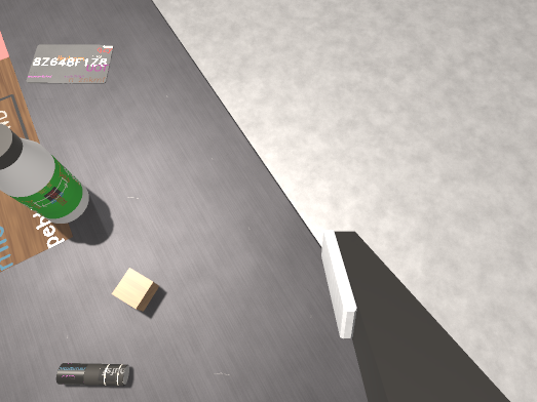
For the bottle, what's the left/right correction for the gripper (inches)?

About 5.5 in to the left, I think.

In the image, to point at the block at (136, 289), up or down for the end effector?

Move the hand down.

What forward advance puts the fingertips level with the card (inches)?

Around 14.7 in to go.

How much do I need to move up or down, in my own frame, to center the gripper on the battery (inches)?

Offset is 8.7 in down.

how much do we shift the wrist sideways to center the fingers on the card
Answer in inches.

Approximately 7.3 in to the left.

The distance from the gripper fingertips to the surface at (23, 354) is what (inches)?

I estimate 12.3 in.

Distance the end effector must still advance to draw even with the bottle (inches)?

7.2 in or so.

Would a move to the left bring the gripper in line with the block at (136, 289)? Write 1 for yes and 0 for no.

1

